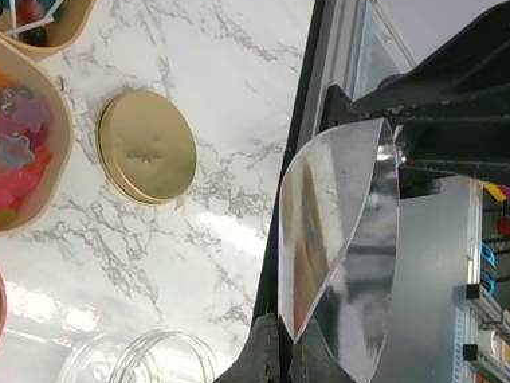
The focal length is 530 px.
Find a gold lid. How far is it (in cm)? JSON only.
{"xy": [146, 148], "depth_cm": 38.0}
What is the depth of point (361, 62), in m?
0.70
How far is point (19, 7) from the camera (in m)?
0.31
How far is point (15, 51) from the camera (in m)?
0.27
